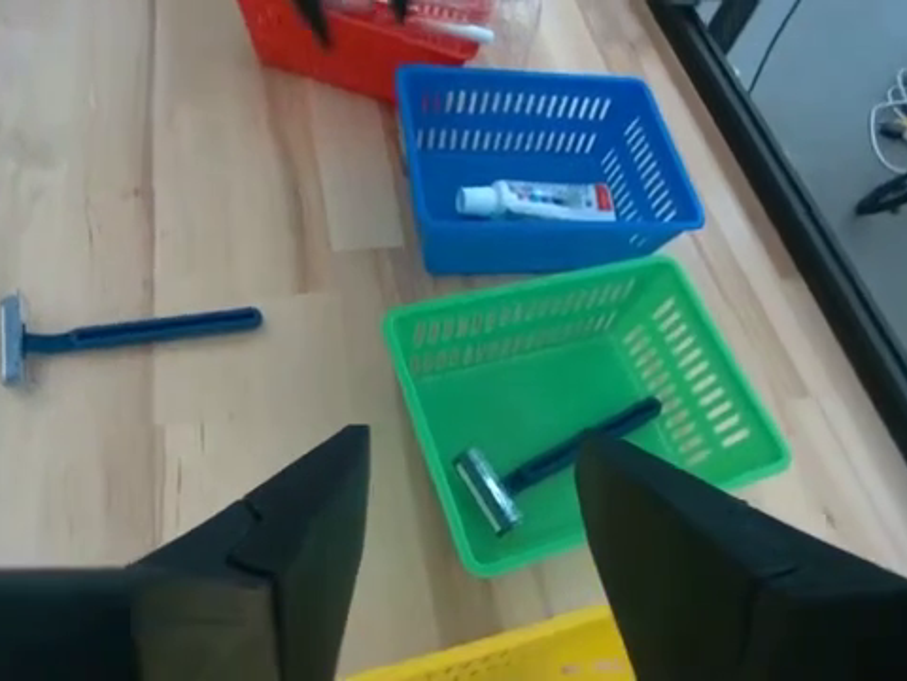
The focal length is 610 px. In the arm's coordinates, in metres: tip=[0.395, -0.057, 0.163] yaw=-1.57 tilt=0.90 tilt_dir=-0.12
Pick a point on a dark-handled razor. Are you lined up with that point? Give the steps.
Dark-handled razor: at (556, 466)
Where the gripper would land if it went straight down: (388, 593)
Error right in the image: about 0.077 m
Error up in the image: about 0.057 m
Image right, in the arm's axes = (cos(yaw), sin(yaw)) = (cos(-1.57), sin(-1.57)) = (0.001, -1.000)
Image up, in the arm's axes = (-sin(yaw), cos(yaw)) = (1.000, 0.001)
Move = error right * image right + error up * image up = 0.077 * (0.001, -1.000) + 0.057 * (1.000, 0.001) = (0.057, -0.077) m
Goal = tip + move = (0.395, -0.057) + (0.057, -0.077) = (0.452, -0.134) m
Length of the move = sqrt(0.057^2 + (-0.077)^2) = 0.096 m
Lined up (within 0.02 m)? 0.096 >= 0.02, so no
